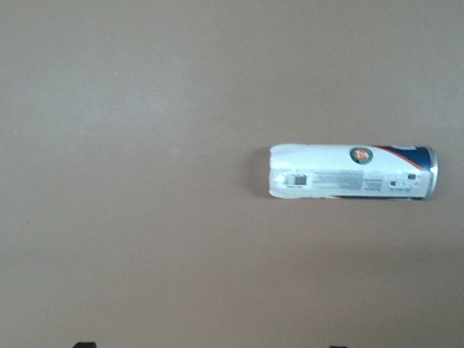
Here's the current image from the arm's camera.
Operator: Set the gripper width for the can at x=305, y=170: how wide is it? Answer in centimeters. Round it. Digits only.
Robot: 7
